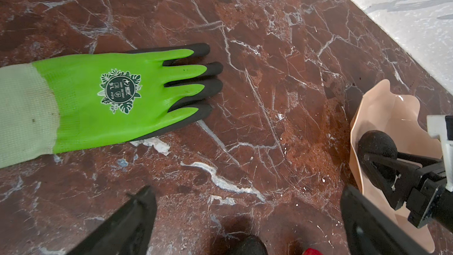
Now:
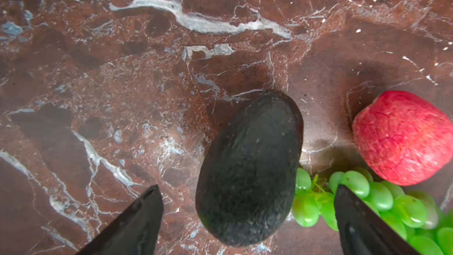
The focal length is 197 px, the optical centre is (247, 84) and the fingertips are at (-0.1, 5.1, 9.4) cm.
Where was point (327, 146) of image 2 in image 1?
out of view
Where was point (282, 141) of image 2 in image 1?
out of view
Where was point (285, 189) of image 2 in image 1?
out of view
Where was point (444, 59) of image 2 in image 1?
[336, 231]
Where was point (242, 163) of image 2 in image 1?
out of view
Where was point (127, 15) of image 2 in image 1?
[187, 169]
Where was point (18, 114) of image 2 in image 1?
[92, 221]
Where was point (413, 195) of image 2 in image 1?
out of view
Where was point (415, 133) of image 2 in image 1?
out of view
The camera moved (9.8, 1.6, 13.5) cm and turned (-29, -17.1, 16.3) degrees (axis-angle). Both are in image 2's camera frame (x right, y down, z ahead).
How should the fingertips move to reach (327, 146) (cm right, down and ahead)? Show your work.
Match in image 1: out of view, so can't triangulate
Depth by eye ≈ 16.8 cm
Right of the camera ≈ 6.8 cm
Down from the camera ≈ 4.9 cm
From the fingertips = (right, down, depth) - fingertips = (6.8, 4.9, 16.8) - (-0.1, 5.1, 9.4) = (6.9, -0.2, 7.4) cm
Between the fingers? no
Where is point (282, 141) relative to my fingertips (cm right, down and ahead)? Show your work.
Match in image 1: out of view, so can't triangulate
Depth by eye ≈ 11.2 cm
Right of the camera ≈ 2.0 cm
Down from the camera ≈ 3.0 cm
From the fingertips = (right, down, depth) - fingertips = (2.0, 3.0, 11.2) - (-0.1, 5.1, 9.4) = (2.1, -2.1, 1.8) cm
Between the fingers? no
